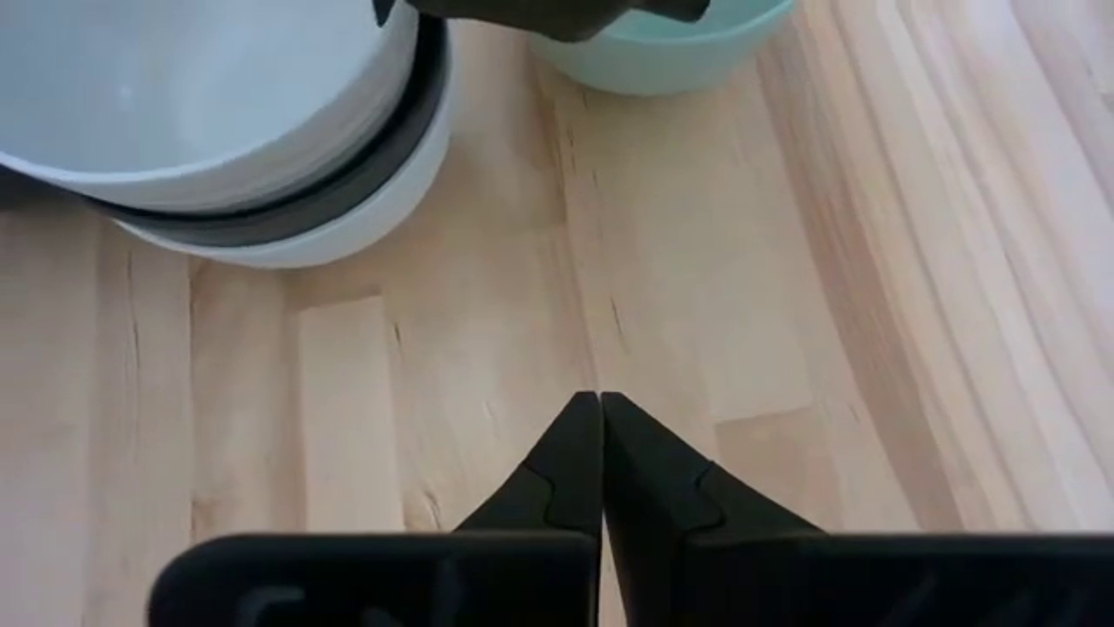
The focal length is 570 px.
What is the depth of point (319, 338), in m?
0.257
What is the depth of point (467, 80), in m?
0.292
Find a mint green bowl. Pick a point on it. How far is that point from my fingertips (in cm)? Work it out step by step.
Where the fingertips would meet: pixel (607, 413), depth ~ 10.9 cm
Mint green bowl: pixel (651, 58), depth ~ 22.3 cm
Ahead = object depth - fingertip depth = 22.3 - 10.9 = 11.4 cm
Right of the fingertips ~ 2.9 cm
Down from the fingertips ~ -12.1 cm
Total distance = sqrt(ahead**2 + right**2 + down**2) = sqrt(11.4**2 + 2.9**2 + (-12.1)**2) = 16.9 cm
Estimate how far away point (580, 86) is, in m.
0.290
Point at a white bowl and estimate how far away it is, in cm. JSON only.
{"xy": [183, 103], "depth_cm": 22.2}
